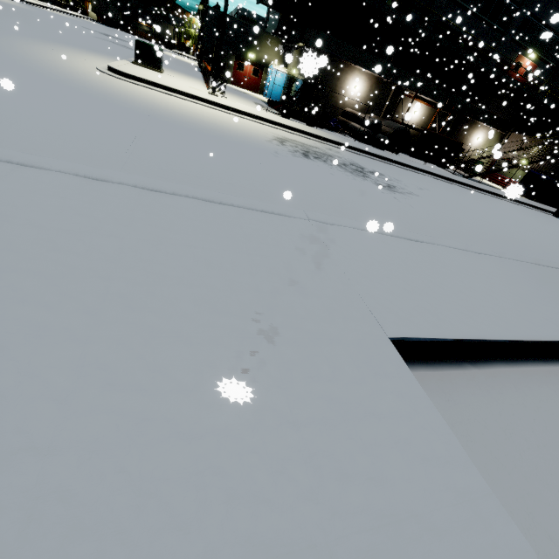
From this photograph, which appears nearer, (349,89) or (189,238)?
(189,238)

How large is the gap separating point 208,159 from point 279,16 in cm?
3770

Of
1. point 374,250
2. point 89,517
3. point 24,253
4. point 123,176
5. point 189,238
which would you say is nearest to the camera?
point 89,517

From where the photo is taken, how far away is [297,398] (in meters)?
1.90

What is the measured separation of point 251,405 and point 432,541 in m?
1.18

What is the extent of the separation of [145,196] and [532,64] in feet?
130

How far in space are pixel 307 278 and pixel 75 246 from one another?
222 centimetres

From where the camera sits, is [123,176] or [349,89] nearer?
[123,176]

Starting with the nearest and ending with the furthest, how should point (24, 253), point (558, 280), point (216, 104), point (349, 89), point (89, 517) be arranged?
point (89, 517), point (24, 253), point (558, 280), point (216, 104), point (349, 89)

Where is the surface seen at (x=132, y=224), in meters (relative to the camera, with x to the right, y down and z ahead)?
(-1.56, -0.59, 2.97)

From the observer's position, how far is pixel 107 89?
9242mm

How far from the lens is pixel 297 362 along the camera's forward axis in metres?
2.16

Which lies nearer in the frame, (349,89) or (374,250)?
(374,250)

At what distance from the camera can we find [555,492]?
2498 mm

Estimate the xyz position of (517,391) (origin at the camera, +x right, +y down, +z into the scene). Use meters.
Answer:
(2.96, 1.40, 3.48)

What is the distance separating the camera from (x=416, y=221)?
25.6 feet

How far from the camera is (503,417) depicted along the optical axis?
3031 mm

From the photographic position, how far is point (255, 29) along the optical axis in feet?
24.0

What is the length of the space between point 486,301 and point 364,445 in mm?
3550

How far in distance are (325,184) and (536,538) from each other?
755cm

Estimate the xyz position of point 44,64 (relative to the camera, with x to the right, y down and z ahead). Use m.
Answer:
(-7.86, -7.19, 9.33)

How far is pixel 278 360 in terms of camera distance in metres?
2.11

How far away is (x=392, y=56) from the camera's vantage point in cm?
2355
